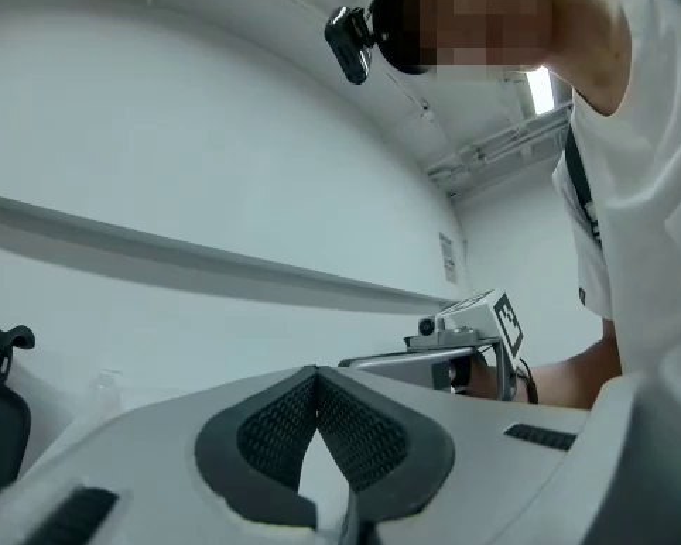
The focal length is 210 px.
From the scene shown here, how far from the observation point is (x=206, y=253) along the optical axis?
29.29 inches

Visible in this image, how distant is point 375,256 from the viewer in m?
1.323

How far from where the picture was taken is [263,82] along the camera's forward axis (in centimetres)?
97.9

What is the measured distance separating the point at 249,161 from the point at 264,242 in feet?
1.291

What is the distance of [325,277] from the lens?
3.662 ft

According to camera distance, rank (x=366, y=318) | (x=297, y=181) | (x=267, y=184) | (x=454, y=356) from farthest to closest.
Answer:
(x=366, y=318), (x=297, y=181), (x=267, y=184), (x=454, y=356)

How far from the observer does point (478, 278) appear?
8.099 feet

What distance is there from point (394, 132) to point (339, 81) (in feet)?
2.239

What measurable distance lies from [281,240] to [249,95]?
0.875m

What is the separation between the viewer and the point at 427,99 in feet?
5.403

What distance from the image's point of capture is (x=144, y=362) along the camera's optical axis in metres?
0.562

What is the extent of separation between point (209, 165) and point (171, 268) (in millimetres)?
449

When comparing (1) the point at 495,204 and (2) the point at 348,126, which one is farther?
(1) the point at 495,204

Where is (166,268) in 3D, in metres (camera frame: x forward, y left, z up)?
(0.676, 0.677, 0.008)

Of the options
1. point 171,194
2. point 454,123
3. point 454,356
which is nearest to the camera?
point 454,356

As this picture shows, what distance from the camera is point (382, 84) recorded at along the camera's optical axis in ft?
4.668

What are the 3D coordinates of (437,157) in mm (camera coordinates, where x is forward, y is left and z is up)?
(2169, -1122, 1287)

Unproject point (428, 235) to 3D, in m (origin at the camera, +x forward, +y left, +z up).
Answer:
(1.964, -0.841, 0.349)

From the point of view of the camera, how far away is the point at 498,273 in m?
2.309

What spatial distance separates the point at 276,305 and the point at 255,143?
0.802 metres

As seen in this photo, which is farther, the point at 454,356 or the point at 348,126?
the point at 348,126

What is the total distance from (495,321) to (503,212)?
9.796 feet
